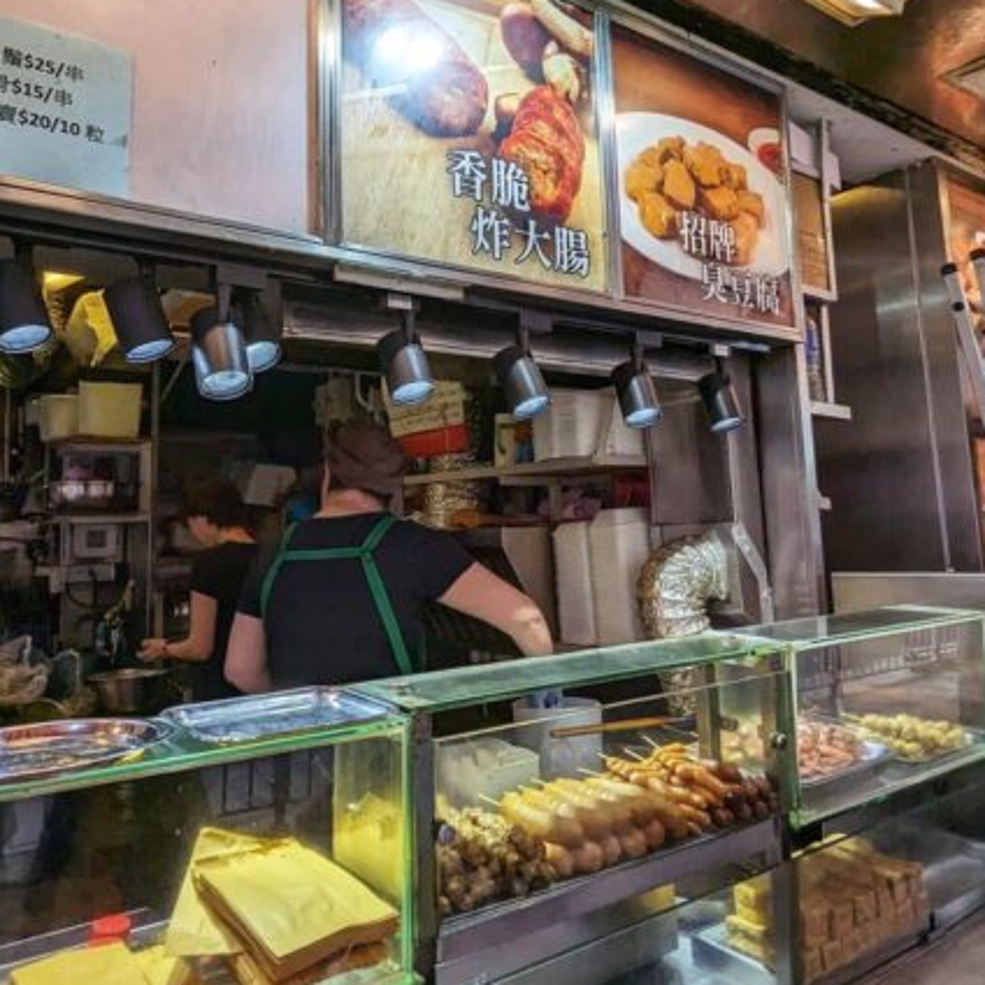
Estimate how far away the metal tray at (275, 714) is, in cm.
128.7
